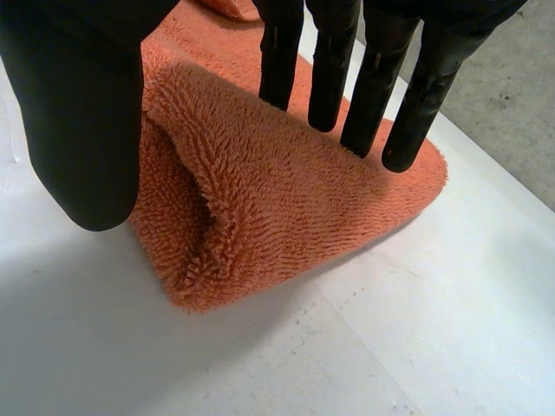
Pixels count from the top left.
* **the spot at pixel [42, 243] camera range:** 10.1 centimeters
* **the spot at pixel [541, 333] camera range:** 22.3 centimeters
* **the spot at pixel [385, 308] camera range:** 16.0 centimeters
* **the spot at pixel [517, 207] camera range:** 41.4 centimeters
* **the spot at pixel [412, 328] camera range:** 16.1 centimeters
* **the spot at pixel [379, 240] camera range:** 19.7 centimeters
